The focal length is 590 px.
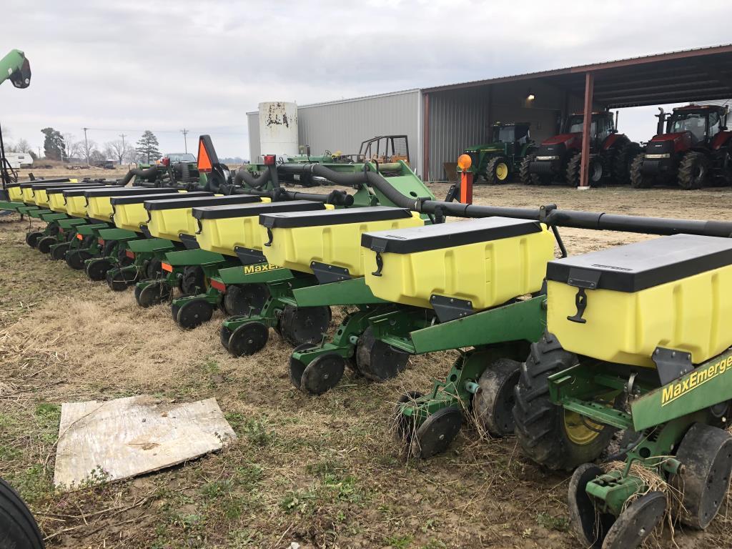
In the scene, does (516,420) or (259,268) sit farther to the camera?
(259,268)

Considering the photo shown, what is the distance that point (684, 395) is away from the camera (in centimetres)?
231

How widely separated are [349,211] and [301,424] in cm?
171

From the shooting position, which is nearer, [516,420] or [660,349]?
[660,349]

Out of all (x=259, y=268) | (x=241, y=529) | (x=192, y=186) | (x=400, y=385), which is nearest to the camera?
(x=241, y=529)

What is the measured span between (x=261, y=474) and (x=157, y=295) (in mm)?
4060

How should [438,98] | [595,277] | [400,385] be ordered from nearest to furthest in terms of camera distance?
[595,277] < [400,385] < [438,98]

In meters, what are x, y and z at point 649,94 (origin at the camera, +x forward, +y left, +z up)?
(25.36, -12.15, 7.74)

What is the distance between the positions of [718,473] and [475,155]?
2097cm

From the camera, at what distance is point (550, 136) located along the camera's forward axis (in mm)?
29953

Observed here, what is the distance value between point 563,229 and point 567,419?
8718mm

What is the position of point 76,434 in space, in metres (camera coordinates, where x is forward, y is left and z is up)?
(3.52, 1.72, -0.95)

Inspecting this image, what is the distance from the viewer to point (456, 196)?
21.7 feet

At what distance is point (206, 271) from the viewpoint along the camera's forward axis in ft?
19.7

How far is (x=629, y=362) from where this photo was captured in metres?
2.29

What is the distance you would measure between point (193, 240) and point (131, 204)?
1.27 meters

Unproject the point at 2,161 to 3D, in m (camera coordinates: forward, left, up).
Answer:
(13.55, 8.33, 2.58)

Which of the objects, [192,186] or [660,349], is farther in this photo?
[192,186]

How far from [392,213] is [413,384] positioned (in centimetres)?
136

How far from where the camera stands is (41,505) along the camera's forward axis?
280 cm

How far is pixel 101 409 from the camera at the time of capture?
3.87 meters

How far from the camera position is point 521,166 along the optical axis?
20.9 meters

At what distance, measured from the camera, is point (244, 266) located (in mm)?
5090
